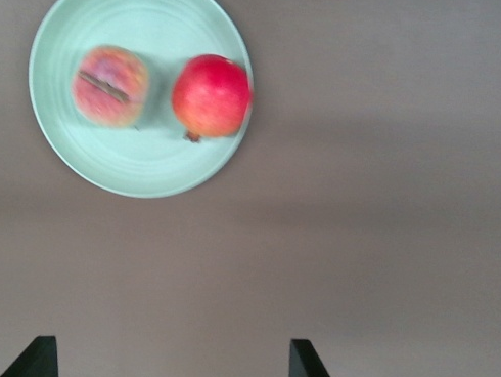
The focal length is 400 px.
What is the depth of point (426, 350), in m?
0.56
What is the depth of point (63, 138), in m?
0.43
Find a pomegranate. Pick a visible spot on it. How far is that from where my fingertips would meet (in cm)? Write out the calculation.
Where the fingertips would meet: at (176, 347), depth ≈ 16.4 cm
Pomegranate: at (213, 94), depth ≈ 36.4 cm
Forward = object depth − fingertip depth = 36.4 − 16.4 = 20.0 cm
Right of the fingertips ≈ 2.0 cm
Down from the fingertips ≈ -15.9 cm
Straight-line distance = √(forward² + right² + down²) = √(20.0² + 2.0² + (-15.9)²) = 25.6 cm
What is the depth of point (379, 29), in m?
0.41
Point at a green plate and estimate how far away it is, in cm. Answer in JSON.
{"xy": [151, 12], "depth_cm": 39.6}
